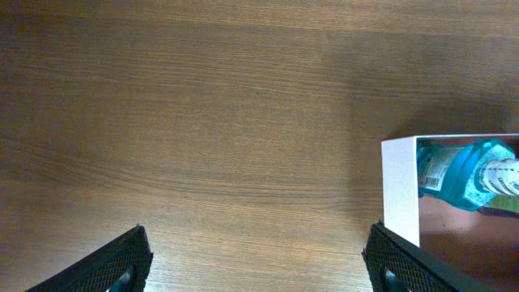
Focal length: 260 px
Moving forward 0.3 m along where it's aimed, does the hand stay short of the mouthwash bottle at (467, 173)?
No
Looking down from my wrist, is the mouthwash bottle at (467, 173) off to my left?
No
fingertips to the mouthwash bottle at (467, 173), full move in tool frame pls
Right 0.207 m, down 0.067 m, forward 0.152 m
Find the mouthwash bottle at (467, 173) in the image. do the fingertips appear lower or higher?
Lower
